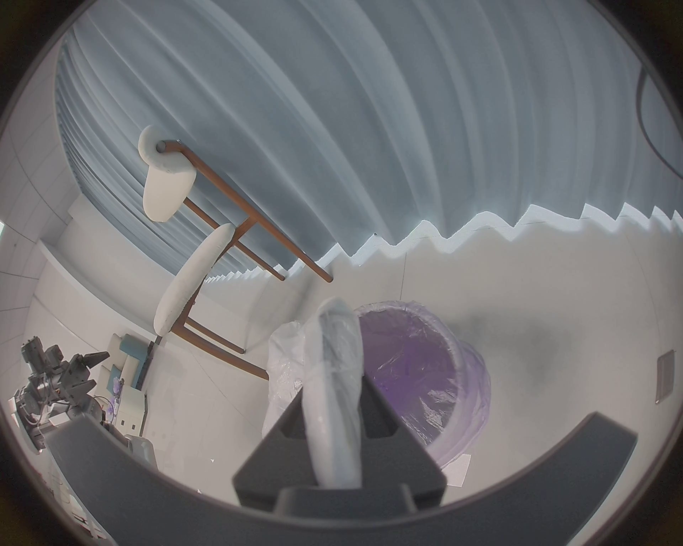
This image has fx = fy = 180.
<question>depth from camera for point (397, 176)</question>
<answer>around 493mm</answer>
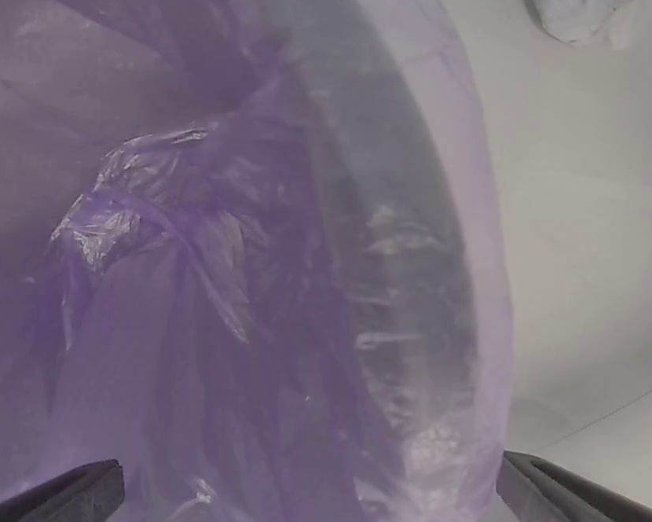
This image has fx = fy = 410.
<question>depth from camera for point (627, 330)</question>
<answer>around 291mm</answer>
